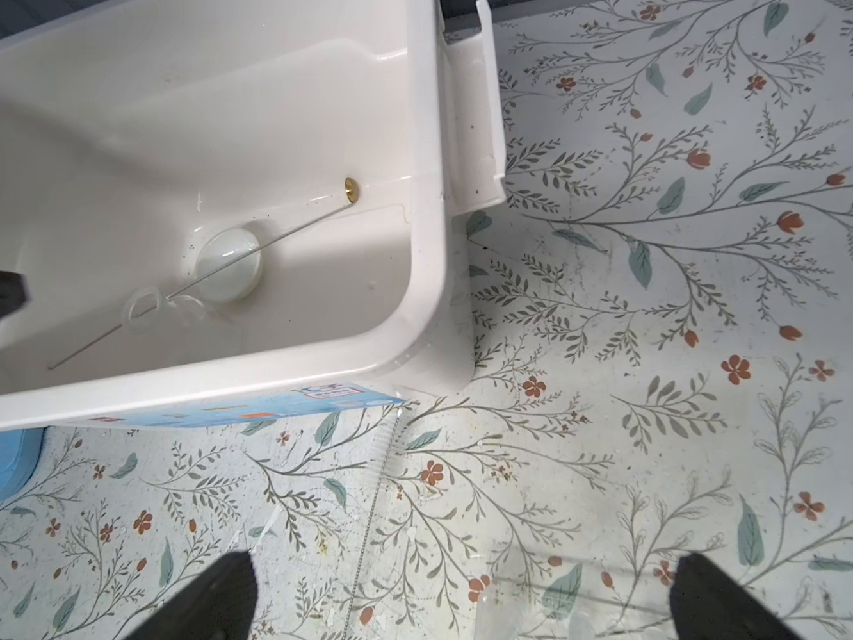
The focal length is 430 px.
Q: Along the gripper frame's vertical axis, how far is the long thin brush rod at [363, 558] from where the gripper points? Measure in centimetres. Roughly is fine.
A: 17 cm down
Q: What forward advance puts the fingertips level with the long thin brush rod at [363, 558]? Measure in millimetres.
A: 137 mm
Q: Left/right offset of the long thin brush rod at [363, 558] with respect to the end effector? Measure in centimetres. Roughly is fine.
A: 7 cm left
